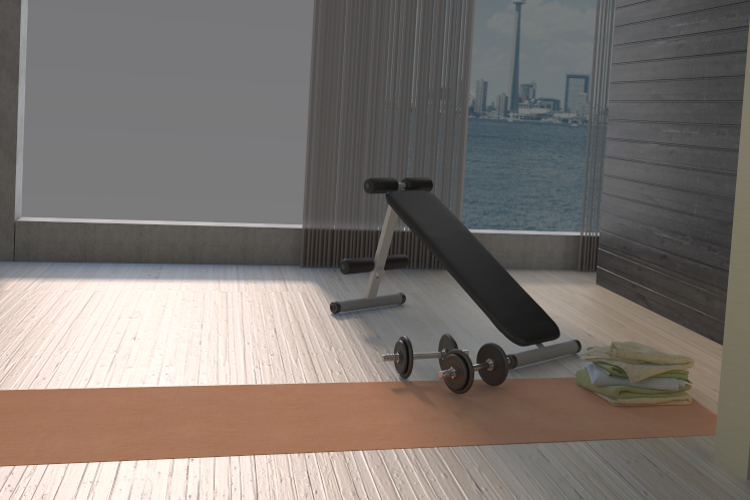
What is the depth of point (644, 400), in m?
3.648
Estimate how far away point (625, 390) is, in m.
3.630
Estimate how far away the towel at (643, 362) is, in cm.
370.5
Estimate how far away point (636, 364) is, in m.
3.616
